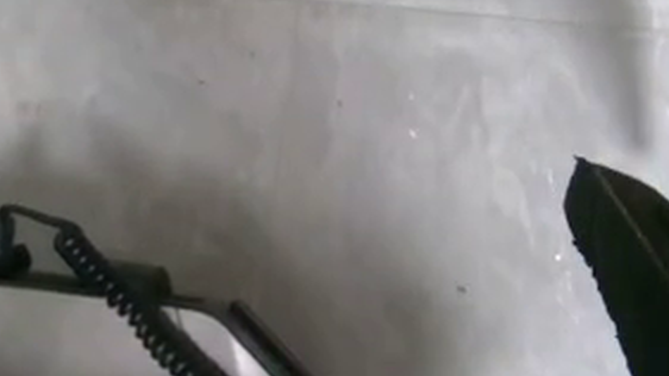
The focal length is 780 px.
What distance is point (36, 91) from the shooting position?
765 mm

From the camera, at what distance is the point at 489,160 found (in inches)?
29.53

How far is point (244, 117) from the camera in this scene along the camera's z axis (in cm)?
75.9

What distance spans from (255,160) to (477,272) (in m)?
0.233

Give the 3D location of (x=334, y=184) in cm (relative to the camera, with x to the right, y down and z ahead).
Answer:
(-0.2, -0.3, 75.4)

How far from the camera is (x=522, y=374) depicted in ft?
2.440

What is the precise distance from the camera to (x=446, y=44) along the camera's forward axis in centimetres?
75.6

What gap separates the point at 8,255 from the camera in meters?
0.561

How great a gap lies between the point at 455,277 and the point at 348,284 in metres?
0.099

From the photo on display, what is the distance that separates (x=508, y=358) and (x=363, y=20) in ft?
1.132

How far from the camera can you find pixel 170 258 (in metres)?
0.756

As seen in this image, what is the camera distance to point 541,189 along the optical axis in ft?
2.453

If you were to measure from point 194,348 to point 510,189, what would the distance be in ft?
1.261

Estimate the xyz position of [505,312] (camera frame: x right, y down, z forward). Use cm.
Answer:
(15.5, 11.6, 74.6)

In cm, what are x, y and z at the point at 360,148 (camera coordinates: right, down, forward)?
(2.2, -3.7, 75.4)

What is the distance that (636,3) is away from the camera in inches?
29.46

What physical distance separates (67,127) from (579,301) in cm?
51.7

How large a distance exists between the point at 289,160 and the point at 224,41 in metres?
0.134
